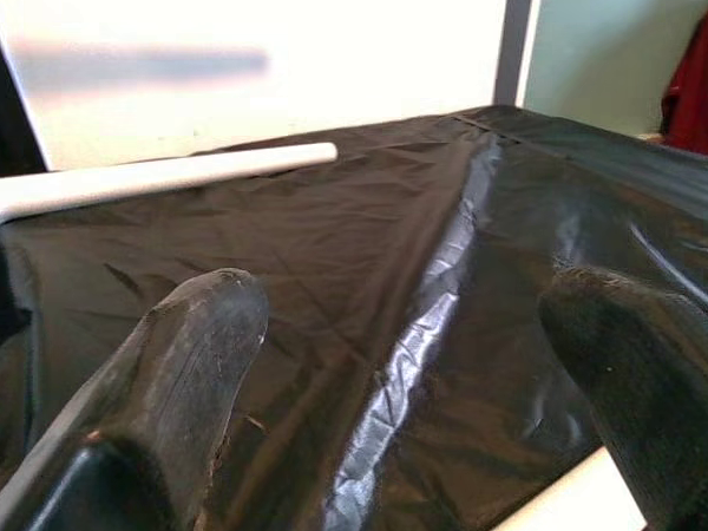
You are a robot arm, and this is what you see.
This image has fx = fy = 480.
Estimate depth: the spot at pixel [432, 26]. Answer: 81.4 centimetres
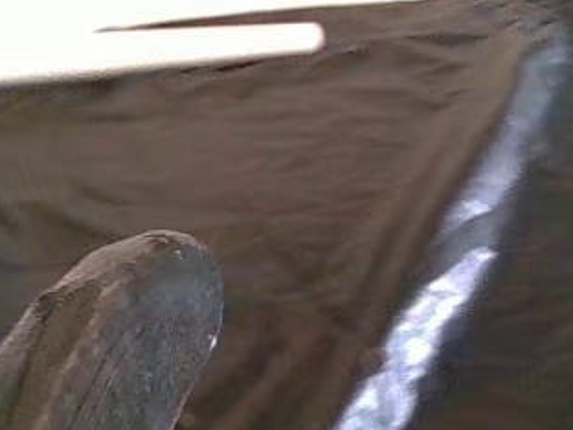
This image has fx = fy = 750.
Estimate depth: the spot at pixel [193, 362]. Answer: 9.6 centimetres
